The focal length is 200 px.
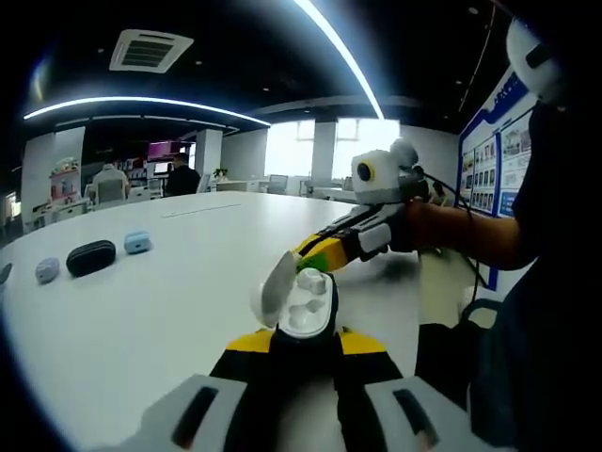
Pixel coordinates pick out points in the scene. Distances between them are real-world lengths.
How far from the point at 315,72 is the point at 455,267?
3.738 m

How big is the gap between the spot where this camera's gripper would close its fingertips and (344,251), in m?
0.078

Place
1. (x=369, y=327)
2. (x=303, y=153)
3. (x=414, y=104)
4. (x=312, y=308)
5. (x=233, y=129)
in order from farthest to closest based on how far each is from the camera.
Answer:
(x=233, y=129), (x=303, y=153), (x=414, y=104), (x=369, y=327), (x=312, y=308)

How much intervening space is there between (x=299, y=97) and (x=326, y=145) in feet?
4.686

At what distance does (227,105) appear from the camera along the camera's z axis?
3.742 metres

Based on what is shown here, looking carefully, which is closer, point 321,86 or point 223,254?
point 223,254

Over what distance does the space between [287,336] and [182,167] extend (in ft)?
8.201

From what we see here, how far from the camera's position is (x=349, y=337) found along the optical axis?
0.091 meters

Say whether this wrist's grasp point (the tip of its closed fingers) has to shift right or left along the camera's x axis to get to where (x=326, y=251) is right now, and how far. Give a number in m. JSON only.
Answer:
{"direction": "right", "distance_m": 0.022}

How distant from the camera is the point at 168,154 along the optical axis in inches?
91.37

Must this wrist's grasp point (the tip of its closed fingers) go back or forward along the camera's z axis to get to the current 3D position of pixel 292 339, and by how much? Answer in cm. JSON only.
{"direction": "back", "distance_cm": 4.5}

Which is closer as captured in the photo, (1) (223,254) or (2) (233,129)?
(1) (223,254)

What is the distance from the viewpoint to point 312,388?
86 millimetres

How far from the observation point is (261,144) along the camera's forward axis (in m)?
5.507

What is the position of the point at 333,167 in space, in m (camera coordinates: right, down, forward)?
(0.691, -1.708, 4.647)

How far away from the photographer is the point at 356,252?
0.184 meters

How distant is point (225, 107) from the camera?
3.812 m

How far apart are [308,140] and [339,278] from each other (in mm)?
5379

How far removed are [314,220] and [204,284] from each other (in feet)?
1.112

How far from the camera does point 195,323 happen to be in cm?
12.3

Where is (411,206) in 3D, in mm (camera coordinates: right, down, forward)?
(124, -35, 208)

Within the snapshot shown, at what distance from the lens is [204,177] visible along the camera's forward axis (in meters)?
2.129

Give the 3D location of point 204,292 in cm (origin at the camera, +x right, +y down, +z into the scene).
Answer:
(-9.4, 5.2, 16.3)

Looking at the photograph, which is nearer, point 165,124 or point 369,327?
point 369,327

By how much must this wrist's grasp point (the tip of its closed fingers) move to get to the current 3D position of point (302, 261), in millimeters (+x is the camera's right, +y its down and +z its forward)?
(0, -28, 54)

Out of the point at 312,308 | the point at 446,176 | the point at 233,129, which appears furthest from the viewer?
the point at 233,129

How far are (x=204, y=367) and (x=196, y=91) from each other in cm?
452.9
